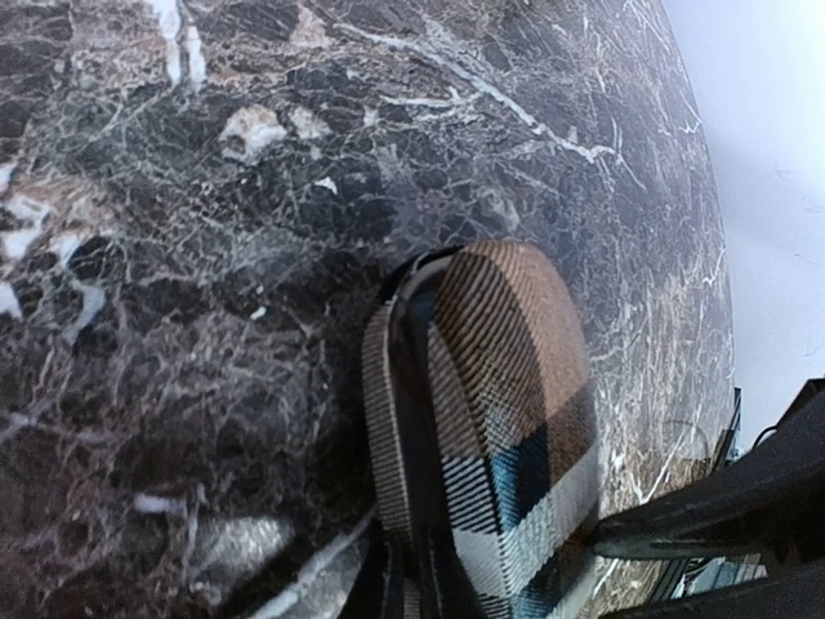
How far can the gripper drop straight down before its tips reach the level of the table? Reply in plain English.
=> To bring its tips level with the table, the hand must descend 1.8cm.
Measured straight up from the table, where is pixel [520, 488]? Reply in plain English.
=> Relative to the table, the height of pixel [520, 488] is 4.0cm.
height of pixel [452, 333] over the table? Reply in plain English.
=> Relative to the table, the height of pixel [452, 333] is 3.2cm.
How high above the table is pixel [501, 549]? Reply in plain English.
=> Relative to the table, the height of pixel [501, 549] is 4.0cm.
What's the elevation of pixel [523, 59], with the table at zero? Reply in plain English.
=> Pixel [523, 59] is 0.0cm above the table.
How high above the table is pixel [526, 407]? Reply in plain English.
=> Relative to the table, the height of pixel [526, 407] is 3.8cm.
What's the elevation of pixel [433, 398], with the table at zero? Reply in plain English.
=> Relative to the table, the height of pixel [433, 398] is 2.9cm.
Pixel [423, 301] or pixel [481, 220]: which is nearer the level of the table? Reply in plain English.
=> Of pixel [423, 301] and pixel [481, 220], pixel [481, 220] is lower.
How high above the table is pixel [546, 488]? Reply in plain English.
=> Measured up from the table, pixel [546, 488] is at 4.0cm.
